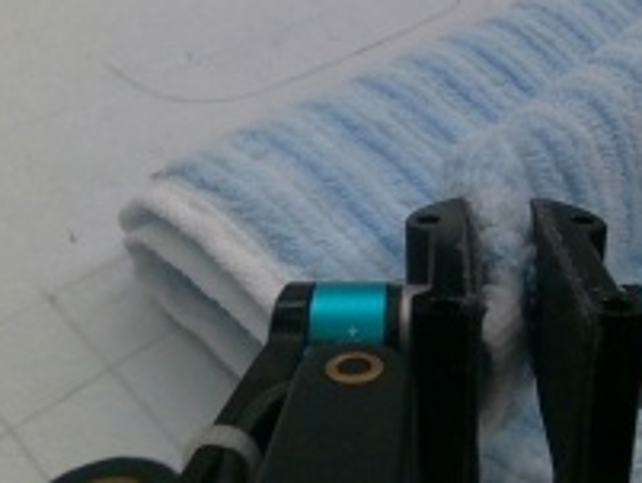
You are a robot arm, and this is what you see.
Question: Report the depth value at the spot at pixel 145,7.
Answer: 244mm

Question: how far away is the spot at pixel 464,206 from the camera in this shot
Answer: 98mm

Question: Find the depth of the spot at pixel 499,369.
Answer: 95mm

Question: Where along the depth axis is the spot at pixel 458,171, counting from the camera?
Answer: 120mm

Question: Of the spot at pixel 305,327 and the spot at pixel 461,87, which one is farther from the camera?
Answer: The spot at pixel 461,87

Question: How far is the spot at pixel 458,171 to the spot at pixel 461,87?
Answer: 65mm

